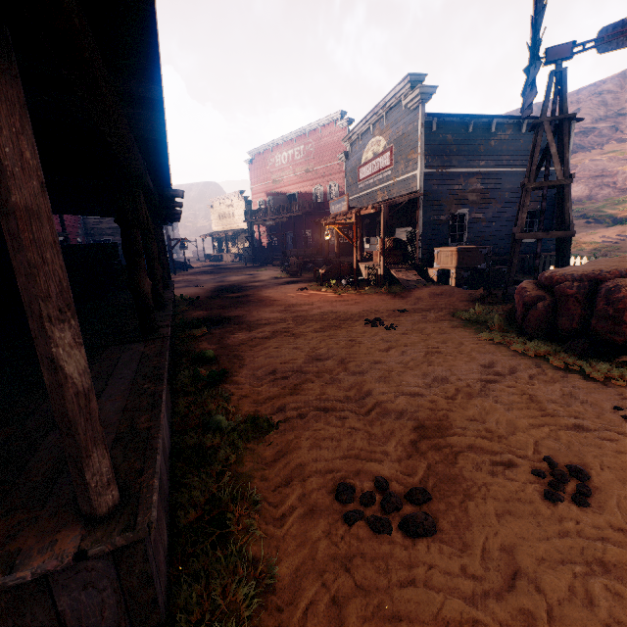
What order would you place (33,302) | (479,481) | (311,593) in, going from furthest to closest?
(479,481) → (311,593) → (33,302)

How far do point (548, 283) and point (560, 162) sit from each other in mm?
5232

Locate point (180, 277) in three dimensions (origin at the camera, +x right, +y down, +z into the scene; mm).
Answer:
(-10513, -2832, 24828)

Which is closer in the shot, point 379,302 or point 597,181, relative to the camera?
point 379,302

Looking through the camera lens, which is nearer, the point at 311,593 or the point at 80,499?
the point at 80,499

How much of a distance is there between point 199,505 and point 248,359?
12.8 ft

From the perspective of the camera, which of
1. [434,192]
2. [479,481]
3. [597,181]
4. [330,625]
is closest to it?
[330,625]

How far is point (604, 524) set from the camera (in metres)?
2.63

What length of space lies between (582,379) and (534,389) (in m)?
0.94

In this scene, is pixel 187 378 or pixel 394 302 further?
pixel 394 302

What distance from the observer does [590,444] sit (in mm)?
3592

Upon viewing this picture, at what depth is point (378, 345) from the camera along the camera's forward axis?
7199 mm

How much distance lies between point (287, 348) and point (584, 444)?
536cm

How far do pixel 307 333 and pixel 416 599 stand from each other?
6393 millimetres

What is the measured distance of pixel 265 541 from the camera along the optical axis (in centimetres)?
266

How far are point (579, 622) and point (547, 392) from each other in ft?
11.2

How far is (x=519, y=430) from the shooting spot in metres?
3.92

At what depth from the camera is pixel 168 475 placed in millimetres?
3203

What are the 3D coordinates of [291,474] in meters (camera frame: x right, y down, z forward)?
(-0.24, 1.76, 3.42)

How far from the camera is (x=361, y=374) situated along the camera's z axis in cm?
575

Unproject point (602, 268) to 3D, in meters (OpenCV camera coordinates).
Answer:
(5.57, -0.86, 6.04)

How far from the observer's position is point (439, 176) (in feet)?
45.7

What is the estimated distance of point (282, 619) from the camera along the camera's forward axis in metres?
2.09
